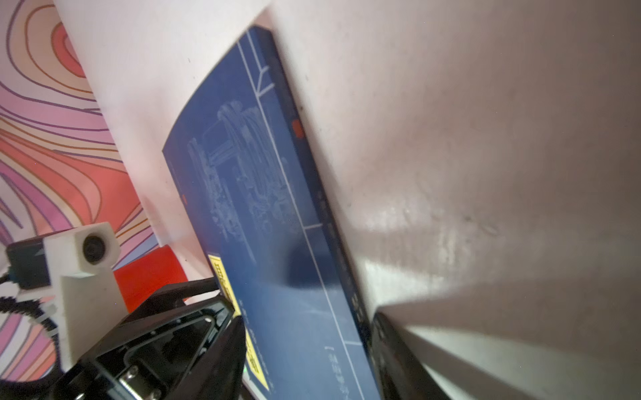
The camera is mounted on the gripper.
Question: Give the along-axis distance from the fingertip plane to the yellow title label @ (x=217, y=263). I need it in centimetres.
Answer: 6.7 cm more.

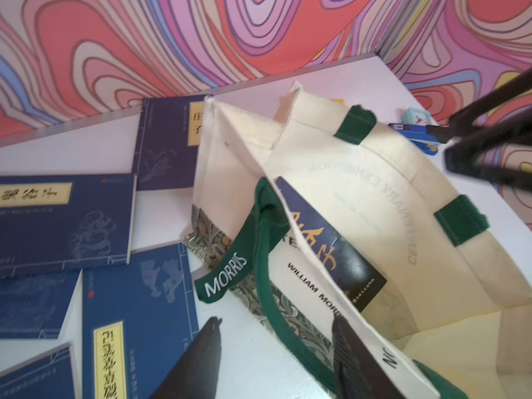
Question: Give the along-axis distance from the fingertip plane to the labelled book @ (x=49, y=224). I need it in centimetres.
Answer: 19.7 cm more.

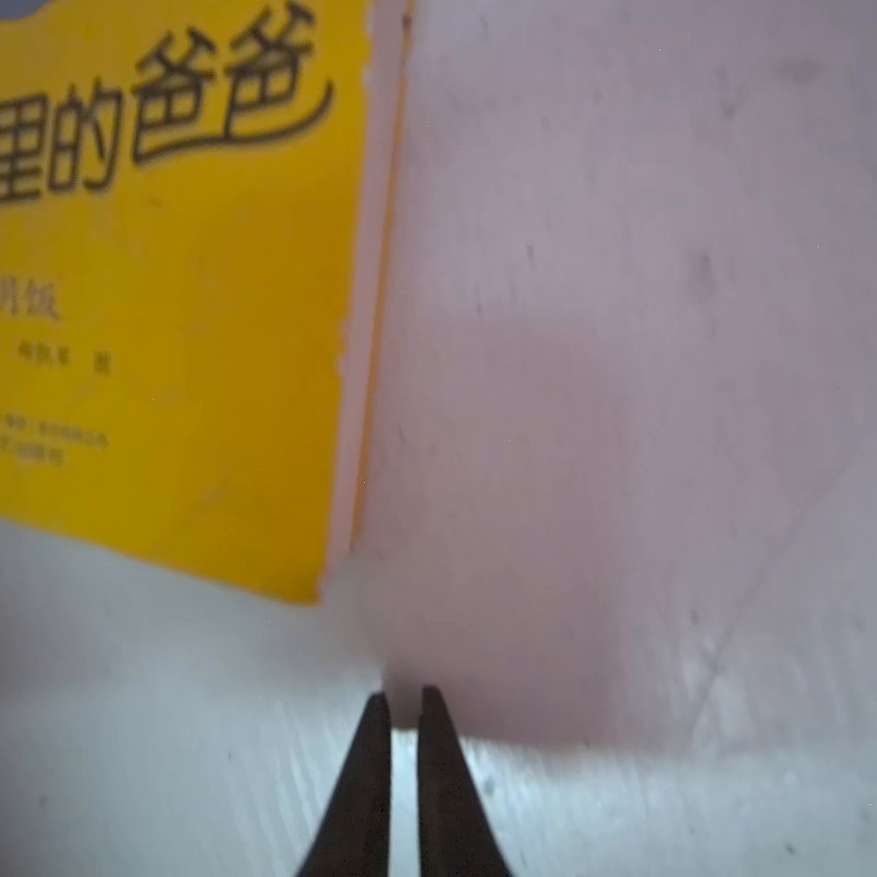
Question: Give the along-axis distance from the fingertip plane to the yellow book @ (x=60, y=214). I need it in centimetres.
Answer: 2.7 cm more.

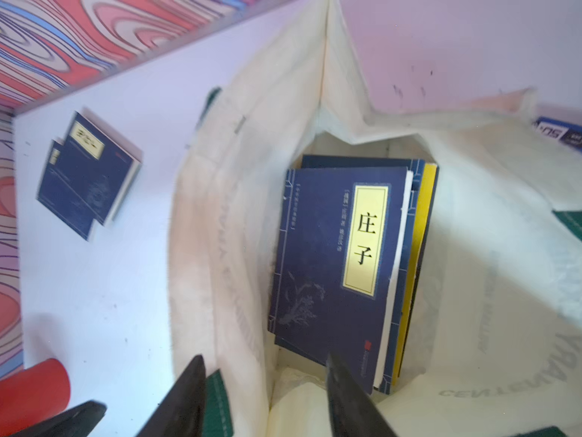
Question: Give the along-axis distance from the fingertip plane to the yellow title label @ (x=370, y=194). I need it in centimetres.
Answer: 16.5 cm more.

